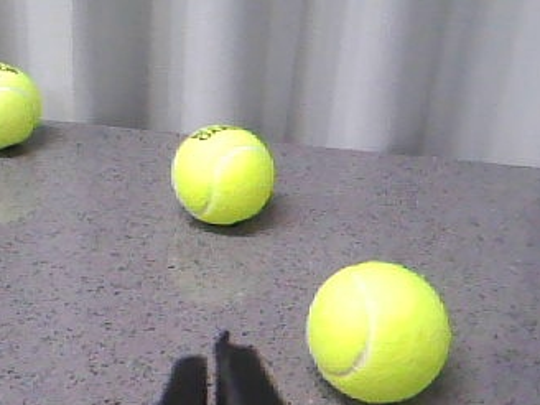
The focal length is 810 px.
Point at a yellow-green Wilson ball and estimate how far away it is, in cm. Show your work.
Location: (377, 323)
Edge pixels: (307, 332), (450, 332)
Size in pixels = 450 − 307 = 143 px
True size ≈ 6.6 cm
Distance = focal length × true size ÷ size in pixels = 810 × 6.6 ÷ 143 = 37.4 cm
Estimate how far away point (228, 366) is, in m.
0.107
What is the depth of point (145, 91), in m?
0.718
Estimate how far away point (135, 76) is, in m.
0.708
